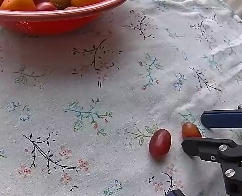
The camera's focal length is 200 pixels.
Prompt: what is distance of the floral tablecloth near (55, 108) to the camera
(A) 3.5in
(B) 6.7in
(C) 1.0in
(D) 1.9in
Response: B

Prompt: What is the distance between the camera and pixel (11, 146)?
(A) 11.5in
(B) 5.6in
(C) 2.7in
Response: B

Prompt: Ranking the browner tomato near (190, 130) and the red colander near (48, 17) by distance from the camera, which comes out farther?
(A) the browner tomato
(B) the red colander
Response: A

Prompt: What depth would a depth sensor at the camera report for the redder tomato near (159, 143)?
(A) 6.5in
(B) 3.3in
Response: A

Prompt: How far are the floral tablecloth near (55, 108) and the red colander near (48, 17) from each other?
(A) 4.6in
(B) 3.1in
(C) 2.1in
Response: B

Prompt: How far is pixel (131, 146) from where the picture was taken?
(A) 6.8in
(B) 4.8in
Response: A

